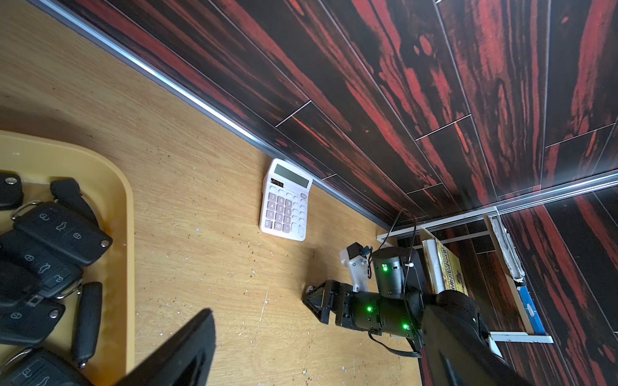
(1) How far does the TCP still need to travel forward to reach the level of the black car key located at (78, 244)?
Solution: 4.3 in.
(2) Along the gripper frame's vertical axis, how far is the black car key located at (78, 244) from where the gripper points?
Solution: Down by 1.9 in.
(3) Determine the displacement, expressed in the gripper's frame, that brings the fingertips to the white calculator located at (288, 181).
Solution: Left by 2.4 in, down by 4.1 in and forward by 15.1 in.
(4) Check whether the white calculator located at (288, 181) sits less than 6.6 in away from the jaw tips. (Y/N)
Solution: N.
